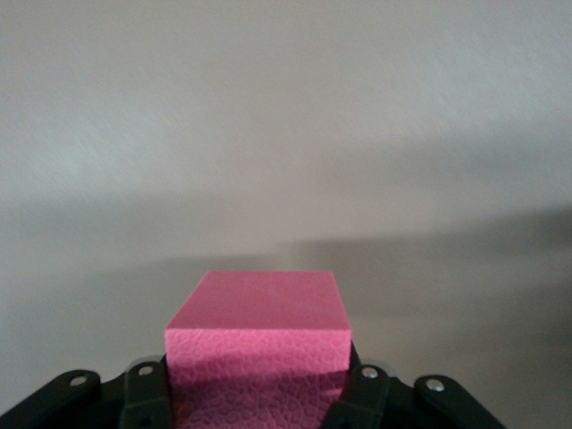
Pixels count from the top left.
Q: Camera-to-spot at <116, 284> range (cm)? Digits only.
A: 25.7
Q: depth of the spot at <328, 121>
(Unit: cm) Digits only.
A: 23.1
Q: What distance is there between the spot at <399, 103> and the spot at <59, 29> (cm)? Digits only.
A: 22.8
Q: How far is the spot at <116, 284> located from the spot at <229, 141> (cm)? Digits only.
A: 13.6
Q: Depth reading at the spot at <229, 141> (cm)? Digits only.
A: 23.5
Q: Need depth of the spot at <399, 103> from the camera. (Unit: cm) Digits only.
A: 22.7
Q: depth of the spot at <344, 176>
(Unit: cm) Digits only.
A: 23.7
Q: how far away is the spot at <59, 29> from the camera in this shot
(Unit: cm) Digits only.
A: 22.5
